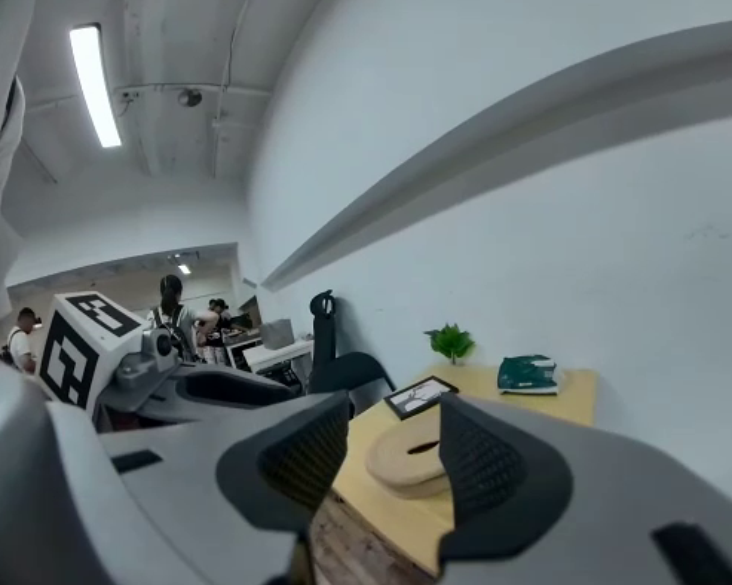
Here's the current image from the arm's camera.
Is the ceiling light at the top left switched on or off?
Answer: Switched on
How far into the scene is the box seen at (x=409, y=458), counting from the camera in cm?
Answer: 37.5 centimetres
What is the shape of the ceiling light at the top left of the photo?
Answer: A long, narrow rectangle
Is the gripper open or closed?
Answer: The gripper is open, with a gap between its two jaws.
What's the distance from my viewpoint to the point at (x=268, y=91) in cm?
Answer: 161.9 centimetres
